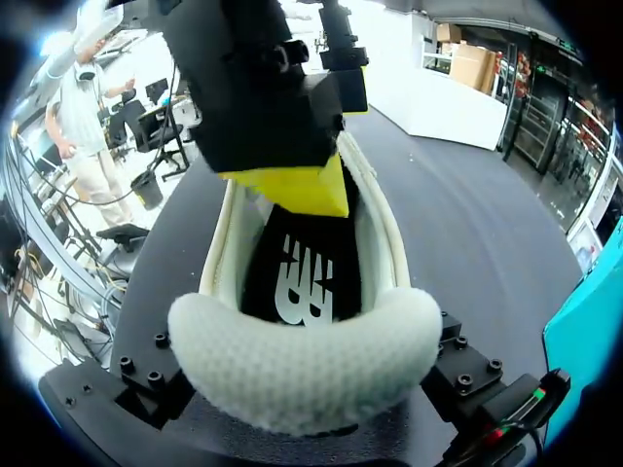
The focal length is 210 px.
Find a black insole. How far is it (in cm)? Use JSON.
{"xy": [290, 291], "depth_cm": 10.1}
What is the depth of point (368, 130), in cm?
35.8
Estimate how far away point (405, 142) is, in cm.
32.8
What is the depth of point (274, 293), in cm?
9.9
